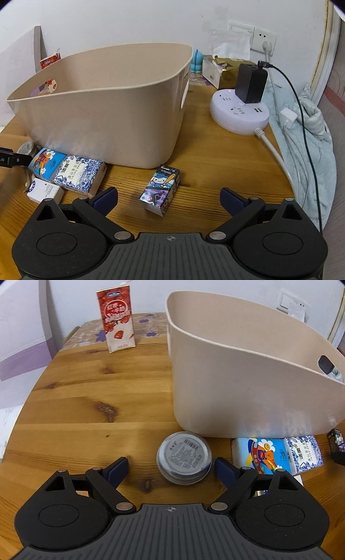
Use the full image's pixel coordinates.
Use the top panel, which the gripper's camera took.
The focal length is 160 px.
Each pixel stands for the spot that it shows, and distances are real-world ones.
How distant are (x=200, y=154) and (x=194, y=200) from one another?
0.068m

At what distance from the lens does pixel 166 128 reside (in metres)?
0.153

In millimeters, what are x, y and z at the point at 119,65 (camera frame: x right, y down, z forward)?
(-106, -171, 277)

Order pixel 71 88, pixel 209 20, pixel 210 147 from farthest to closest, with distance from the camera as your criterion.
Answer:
pixel 209 20, pixel 71 88, pixel 210 147

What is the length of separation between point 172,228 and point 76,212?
4.09 inches

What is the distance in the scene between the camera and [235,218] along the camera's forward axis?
7.0 centimetres

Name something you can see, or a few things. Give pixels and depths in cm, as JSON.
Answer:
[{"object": "small cartoon-printed box", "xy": [160, 190], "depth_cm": 15.6}, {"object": "gold tissue box", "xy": [222, 72], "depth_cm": 31.6}, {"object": "round white power strip", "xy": [239, 112], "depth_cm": 23.9}, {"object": "small white box", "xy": [44, 191], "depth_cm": 15.6}]

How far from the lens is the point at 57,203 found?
6.24 inches

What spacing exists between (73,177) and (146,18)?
51.7 cm

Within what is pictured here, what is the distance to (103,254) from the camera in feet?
0.144

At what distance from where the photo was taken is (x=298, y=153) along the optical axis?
0.309 meters

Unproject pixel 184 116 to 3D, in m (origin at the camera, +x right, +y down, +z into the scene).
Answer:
(0.021, -0.060, 0.275)

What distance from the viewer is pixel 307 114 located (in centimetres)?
34.5

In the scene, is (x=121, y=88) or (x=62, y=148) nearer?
(x=121, y=88)

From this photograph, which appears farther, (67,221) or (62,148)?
(62,148)

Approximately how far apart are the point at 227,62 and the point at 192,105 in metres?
0.150

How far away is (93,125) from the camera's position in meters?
0.137

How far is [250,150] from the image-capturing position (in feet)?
0.731
